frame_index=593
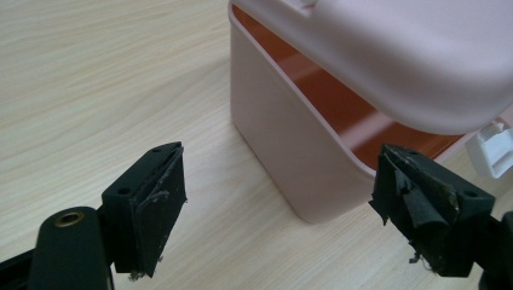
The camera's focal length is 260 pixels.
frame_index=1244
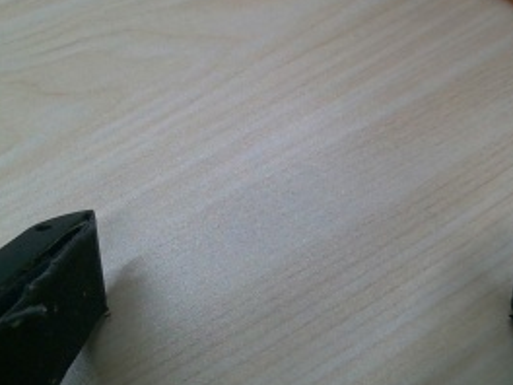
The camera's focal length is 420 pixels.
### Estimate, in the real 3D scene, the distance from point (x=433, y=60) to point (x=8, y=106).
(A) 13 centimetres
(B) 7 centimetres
(A)

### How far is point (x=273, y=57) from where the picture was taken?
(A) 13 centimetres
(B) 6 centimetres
(A)

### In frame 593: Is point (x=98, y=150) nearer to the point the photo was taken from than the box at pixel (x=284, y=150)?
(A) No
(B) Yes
(A)

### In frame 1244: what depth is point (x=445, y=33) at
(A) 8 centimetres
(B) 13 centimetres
(B)

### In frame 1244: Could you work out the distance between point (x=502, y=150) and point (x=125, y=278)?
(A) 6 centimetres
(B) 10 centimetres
(B)

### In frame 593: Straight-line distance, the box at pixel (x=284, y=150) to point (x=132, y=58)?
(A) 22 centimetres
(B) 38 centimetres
(A)

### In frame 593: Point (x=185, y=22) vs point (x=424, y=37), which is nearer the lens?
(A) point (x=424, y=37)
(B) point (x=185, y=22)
(A)

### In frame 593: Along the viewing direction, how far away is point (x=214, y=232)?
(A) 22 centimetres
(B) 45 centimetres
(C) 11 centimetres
(A)

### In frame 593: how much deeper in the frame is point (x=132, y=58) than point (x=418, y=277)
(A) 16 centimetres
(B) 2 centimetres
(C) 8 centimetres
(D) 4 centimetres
(C)

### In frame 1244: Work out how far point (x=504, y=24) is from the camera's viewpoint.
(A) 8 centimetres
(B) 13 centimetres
(B)

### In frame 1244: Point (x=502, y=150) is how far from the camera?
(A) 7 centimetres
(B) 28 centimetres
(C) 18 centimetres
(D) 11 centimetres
(D)

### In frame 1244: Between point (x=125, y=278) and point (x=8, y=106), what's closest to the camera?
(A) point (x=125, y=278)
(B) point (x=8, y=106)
(A)

